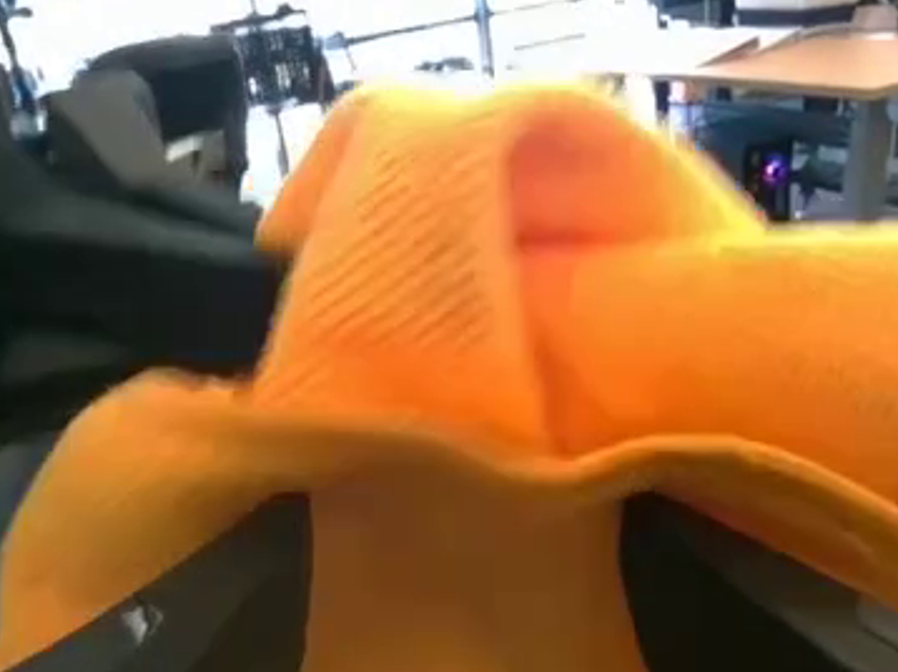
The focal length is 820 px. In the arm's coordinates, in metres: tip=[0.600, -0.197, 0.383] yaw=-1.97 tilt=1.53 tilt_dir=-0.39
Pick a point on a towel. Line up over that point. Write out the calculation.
Towel: pixel (615, 327)
Spot straight below the gripper: (489, 534)
Error right in the picture ≈ 0.018 m
Error up in the picture ≈ 0.000 m
Picture right, in the arm's axes = (cos(yaw), sin(yaw)) = (cos(-1.97), sin(-1.97)) = (-0.389, -0.921)
Picture up, in the arm's axes = (-sin(yaw), cos(yaw)) = (0.921, -0.389)
Move = error right · picture right + error up · picture up = 0.018 · (-0.389, -0.921) + 0.000 · (0.921, -0.389) = (-0.007, -0.017) m
Goal = tip + move = (0.600, -0.197) + (-0.007, -0.017) = (0.593, -0.214) m
Length of the move = √((-0.007)² + (-0.017)²) = 0.018 m
Lined up before moving (within 0.02 m)? 0.018 < 0.02, so yes
